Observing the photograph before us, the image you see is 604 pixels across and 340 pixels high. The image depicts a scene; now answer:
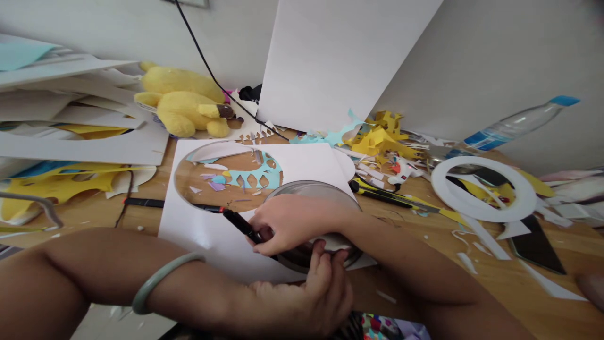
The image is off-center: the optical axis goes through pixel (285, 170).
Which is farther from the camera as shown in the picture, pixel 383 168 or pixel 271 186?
pixel 383 168

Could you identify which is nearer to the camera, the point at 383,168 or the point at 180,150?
the point at 180,150

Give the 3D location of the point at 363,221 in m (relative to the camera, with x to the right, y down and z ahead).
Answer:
(0.084, 0.074, 0.162)

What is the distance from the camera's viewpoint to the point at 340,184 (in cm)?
31.0

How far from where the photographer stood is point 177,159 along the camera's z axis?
0.895ft

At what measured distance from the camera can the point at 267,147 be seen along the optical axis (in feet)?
1.17

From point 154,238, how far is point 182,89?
389 mm

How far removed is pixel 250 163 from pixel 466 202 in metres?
0.48

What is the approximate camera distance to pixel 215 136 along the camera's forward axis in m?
0.36

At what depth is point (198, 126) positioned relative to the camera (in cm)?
35.7

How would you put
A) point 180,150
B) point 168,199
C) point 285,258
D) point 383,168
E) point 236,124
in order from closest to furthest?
point 285,258 → point 168,199 → point 180,150 → point 383,168 → point 236,124

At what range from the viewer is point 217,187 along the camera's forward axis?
0.28m

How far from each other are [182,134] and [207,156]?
0.254 feet

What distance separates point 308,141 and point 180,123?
11.12 inches

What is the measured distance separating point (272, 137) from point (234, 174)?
17.2 cm

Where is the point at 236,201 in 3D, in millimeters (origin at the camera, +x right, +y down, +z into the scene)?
(-90, 75, 271)

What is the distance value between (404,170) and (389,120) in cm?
18.6

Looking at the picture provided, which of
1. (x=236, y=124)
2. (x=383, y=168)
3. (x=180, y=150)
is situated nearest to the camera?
(x=180, y=150)

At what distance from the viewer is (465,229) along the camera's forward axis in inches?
11.45

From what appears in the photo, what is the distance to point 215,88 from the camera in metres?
0.38

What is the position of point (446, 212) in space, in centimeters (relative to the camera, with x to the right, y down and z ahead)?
(33.3, 11.9, 31.2)

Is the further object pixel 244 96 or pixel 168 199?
pixel 244 96

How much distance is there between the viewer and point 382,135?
35.9cm
